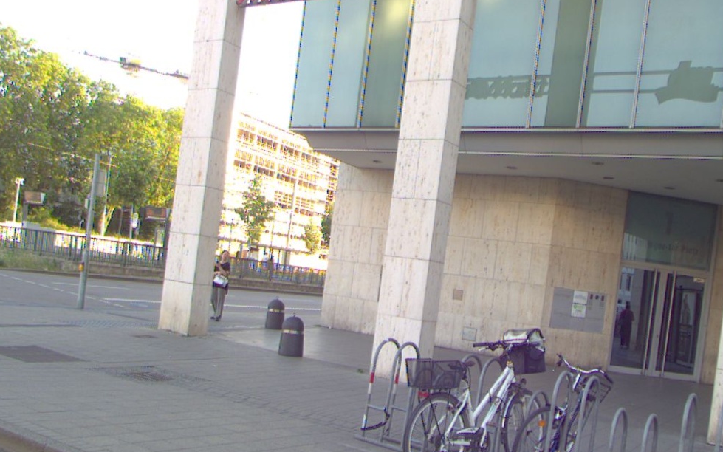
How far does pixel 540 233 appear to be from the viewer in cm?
1678

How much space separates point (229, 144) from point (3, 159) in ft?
238

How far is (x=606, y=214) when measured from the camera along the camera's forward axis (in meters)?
16.8

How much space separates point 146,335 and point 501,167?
27.1ft

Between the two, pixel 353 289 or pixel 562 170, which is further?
pixel 353 289

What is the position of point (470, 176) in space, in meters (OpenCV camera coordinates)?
(2.68, -1.15, 17.87)

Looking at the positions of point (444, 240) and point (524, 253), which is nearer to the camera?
point (444, 240)

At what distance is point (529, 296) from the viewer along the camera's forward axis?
16.7m

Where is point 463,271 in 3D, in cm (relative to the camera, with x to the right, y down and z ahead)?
(250, 107, 1766)

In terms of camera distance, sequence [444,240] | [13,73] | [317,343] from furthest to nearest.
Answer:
1. [13,73]
2. [317,343]
3. [444,240]

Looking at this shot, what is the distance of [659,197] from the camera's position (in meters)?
17.2

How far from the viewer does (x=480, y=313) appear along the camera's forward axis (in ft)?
56.7

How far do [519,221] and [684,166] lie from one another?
173 inches

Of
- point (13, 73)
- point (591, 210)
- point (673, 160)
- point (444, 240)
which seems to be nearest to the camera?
point (444, 240)

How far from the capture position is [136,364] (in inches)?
403

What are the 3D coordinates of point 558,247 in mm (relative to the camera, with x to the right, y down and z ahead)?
(4557, 483, 16642)

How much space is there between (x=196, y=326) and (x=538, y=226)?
7.98 meters

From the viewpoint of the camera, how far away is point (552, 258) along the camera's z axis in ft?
54.6

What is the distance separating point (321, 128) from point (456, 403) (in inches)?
473

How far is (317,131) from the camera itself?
17169 millimetres

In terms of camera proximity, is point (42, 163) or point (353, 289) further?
point (42, 163)

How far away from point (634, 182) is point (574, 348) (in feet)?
12.6

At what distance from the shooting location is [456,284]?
17.7m
